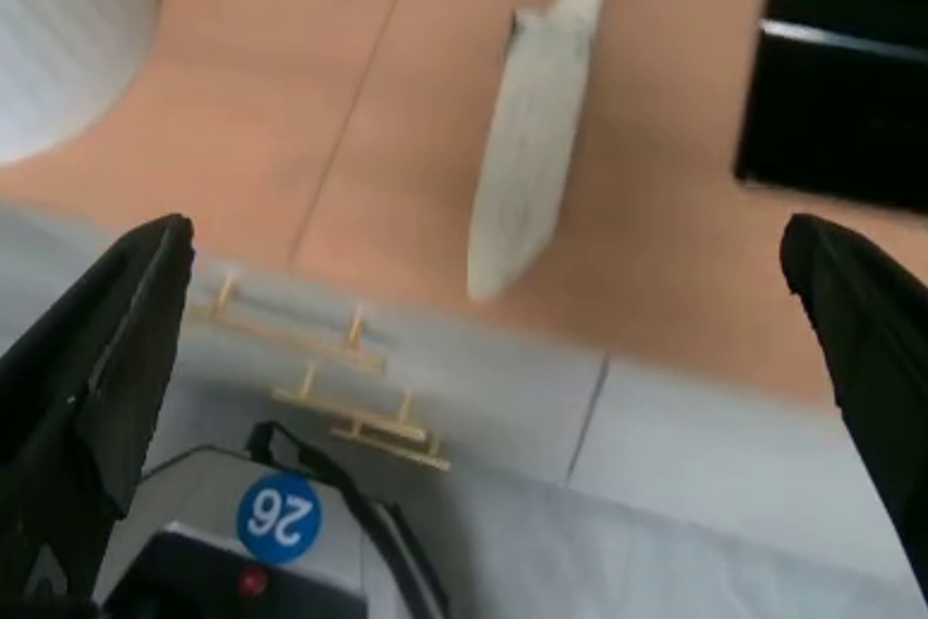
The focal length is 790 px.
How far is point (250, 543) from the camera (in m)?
0.73
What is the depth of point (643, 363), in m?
0.34
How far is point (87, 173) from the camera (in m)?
0.40
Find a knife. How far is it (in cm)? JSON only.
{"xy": [547, 87], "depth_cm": 37.3}
